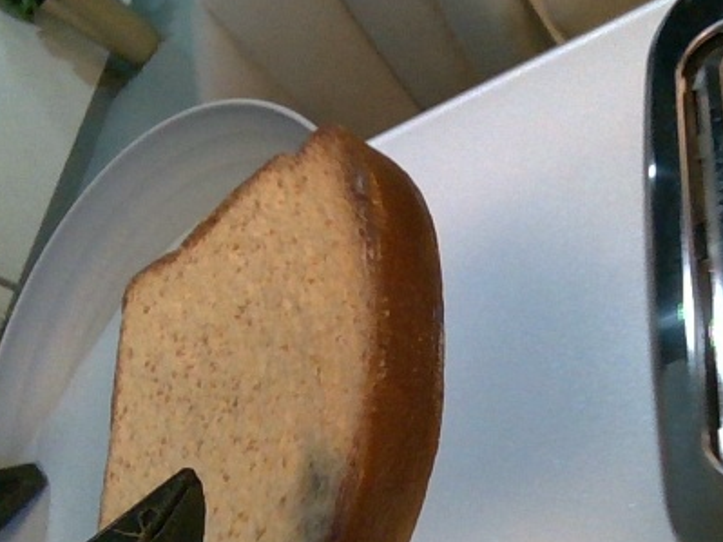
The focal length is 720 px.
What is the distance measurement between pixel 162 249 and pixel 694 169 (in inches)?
7.59

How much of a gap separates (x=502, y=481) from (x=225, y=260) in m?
0.329

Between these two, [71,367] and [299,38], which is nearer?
[71,367]

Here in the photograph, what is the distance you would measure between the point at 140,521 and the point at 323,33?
0.874 metres

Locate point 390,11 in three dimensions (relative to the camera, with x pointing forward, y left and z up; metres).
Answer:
(0.849, -0.035, 0.293)

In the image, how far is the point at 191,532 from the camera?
9.6cm

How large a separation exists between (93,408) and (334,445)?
0.182 metres

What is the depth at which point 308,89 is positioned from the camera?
94.6 centimetres

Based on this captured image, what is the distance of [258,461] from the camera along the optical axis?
0.150m

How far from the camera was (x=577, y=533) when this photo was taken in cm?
40.6

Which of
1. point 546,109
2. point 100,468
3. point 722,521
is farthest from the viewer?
point 546,109

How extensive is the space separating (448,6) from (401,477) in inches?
28.95

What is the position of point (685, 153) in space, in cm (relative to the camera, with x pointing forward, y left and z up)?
(25.0, -11.5, 4.2)

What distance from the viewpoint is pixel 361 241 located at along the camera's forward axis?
5.46 inches

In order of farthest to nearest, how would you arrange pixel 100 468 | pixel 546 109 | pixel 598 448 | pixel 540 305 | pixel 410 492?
pixel 546 109 → pixel 540 305 → pixel 598 448 → pixel 100 468 → pixel 410 492

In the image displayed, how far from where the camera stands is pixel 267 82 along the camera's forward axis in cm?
94.6

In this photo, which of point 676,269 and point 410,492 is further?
point 676,269

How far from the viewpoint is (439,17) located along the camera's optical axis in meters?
0.810

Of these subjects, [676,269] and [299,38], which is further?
[299,38]

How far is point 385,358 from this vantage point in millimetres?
126

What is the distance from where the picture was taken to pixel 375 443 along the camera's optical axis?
122mm

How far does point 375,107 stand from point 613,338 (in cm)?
56.8

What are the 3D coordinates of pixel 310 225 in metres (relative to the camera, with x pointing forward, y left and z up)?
(0.156, 0.010, 0.009)
